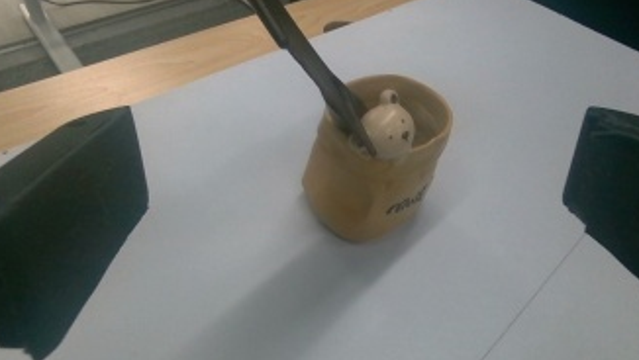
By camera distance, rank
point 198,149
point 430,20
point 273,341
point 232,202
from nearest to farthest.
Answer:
point 273,341 < point 232,202 < point 198,149 < point 430,20

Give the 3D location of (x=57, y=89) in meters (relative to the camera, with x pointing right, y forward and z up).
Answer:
(-0.229, 0.371, 0.080)

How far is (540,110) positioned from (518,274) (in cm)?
18.9

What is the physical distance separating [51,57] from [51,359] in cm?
140.3

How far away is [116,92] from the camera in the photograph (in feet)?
1.233

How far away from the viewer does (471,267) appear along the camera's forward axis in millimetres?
272

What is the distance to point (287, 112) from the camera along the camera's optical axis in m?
0.351

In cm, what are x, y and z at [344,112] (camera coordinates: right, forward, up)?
(1.1, 19.5, 3.1)

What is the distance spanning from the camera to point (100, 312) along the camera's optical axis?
0.755ft

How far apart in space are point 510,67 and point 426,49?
0.089m

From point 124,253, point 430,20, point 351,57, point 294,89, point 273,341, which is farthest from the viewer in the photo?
point 430,20

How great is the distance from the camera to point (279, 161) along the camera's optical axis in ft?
1.032

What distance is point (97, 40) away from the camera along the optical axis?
143.8cm

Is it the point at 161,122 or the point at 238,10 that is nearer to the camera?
the point at 161,122

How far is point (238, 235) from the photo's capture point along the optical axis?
270mm

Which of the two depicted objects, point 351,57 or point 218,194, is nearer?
point 218,194

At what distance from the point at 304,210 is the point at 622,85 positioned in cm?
37.8

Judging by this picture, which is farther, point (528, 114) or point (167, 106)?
point (528, 114)

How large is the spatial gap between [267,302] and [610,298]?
0.701 feet

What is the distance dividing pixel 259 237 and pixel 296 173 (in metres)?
0.060

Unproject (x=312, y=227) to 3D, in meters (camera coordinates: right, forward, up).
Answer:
(-0.004, 0.279, -0.031)

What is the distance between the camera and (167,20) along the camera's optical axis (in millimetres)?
1565

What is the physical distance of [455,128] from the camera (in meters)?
0.359
